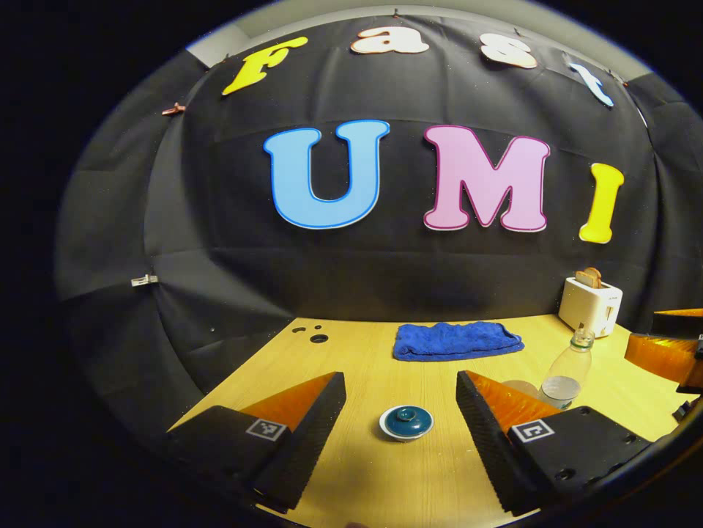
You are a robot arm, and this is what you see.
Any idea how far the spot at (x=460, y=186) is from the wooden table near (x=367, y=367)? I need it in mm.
approx. 557 millimetres
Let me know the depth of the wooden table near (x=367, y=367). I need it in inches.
approx. 20.8 inches
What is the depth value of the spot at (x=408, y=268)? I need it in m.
approx. 0.637 metres
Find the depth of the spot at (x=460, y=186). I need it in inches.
approx. 20.5 inches
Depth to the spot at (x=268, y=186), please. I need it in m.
approx. 0.613 metres
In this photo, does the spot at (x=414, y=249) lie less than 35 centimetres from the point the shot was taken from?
no
